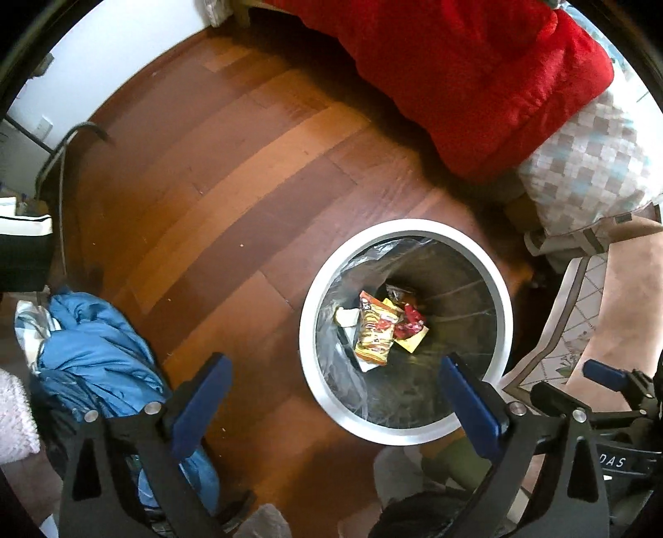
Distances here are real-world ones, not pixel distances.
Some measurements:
The straight-line distance between the spot at [396, 399] and the spot at [384, 183] is 17.7 in.
Measured from the camera, the spot at [199, 379] is 3.2 in away.
The spot at [441, 221] and the spot at [347, 413] are 18.4 in apart.
Of the spot at [282, 416] and the spot at [384, 183], the lower depth value goes to the spot at [282, 416].
The spot at [383, 353] and the spot at [199, 379] are 13.9 in apart.
The distance from the camera to the spot at [347, 413] comes out to 9.1 in.
Out of the spot at [383, 353] and the spot at [396, 399], closest to the camera is the spot at [396, 399].
